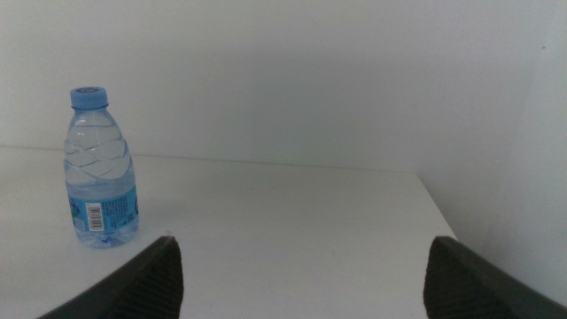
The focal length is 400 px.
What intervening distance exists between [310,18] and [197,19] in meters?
0.159

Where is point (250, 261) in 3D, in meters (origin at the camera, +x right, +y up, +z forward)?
(-0.029, -0.105, 0.421)

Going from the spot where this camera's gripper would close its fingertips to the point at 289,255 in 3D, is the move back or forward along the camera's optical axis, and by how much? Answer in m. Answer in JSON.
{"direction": "forward", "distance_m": 0.316}

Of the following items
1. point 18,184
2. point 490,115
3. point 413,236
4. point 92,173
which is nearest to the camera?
point 92,173

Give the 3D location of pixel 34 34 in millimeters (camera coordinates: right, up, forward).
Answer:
(-352, 184, 581)

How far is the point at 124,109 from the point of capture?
0.626m

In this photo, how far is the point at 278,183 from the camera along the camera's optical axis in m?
0.594

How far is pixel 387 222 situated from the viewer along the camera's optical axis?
0.511 meters

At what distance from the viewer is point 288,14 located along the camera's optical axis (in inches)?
22.02

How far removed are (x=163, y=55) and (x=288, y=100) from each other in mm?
195

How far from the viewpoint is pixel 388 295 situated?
38.8cm

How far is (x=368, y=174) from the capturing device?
0.645 meters

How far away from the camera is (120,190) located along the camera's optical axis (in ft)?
1.352

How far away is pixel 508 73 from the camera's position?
58.5 centimetres

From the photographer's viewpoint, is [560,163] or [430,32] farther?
[430,32]

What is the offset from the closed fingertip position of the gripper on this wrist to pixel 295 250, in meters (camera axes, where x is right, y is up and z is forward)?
(0.012, -0.066, 0.325)

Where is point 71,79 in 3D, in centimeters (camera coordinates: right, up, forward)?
(-31.2, 12.4, 60.8)

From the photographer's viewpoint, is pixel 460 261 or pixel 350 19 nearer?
pixel 460 261

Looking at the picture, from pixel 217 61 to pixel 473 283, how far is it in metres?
0.545

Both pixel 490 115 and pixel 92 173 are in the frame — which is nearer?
pixel 92 173

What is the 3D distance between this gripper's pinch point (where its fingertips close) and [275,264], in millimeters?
311

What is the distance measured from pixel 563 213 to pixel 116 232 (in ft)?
1.744

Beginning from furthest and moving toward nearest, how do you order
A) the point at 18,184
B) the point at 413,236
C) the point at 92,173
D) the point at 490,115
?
the point at 490,115, the point at 18,184, the point at 413,236, the point at 92,173

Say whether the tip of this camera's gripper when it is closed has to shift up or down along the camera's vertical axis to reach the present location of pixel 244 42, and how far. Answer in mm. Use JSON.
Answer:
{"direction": "up", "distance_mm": 203}

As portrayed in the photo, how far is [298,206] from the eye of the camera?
53.6cm

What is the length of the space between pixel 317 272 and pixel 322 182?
0.213m

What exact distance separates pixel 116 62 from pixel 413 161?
484 mm
